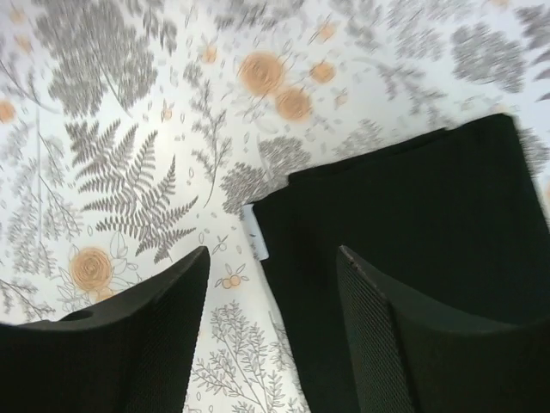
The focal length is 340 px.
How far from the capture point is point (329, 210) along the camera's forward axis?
287mm

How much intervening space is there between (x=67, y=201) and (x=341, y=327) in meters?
0.27

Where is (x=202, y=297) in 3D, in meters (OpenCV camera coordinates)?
(-0.029, 0.035, 0.136)

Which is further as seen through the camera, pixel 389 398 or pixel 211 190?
pixel 211 190

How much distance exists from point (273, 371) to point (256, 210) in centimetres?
14.2

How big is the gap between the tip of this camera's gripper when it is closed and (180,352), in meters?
0.06

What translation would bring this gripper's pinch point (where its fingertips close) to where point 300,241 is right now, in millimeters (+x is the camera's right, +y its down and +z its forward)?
(23, 7, 140)

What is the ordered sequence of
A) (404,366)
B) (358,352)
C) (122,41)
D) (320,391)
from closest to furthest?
(404,366)
(358,352)
(320,391)
(122,41)

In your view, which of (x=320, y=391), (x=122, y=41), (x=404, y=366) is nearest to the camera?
(x=404, y=366)

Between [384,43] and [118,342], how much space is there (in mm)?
318

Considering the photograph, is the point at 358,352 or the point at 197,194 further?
the point at 197,194

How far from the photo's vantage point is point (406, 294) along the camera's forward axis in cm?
9.1

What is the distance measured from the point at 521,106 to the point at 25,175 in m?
0.46

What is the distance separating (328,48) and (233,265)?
0.695ft

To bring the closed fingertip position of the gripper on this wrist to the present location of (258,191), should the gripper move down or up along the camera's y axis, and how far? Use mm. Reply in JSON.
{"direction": "up", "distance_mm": 36}

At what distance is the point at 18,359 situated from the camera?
0.149ft

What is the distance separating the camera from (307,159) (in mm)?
300

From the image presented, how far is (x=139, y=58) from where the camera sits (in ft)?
1.03

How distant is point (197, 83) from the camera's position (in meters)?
0.31

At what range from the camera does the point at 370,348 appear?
99mm

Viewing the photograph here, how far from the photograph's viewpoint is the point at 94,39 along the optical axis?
317 millimetres

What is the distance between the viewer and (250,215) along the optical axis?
11.65 inches

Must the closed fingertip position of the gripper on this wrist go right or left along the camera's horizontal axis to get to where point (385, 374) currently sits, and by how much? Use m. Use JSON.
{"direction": "right", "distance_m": 0.030}

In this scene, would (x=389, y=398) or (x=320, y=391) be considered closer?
(x=389, y=398)

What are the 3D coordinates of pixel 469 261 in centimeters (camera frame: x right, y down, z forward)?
(16.3, 4.3, 28.2)

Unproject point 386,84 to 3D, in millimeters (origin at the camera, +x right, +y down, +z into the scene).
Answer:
(98, -111, 297)

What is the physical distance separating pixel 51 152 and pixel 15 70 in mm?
88
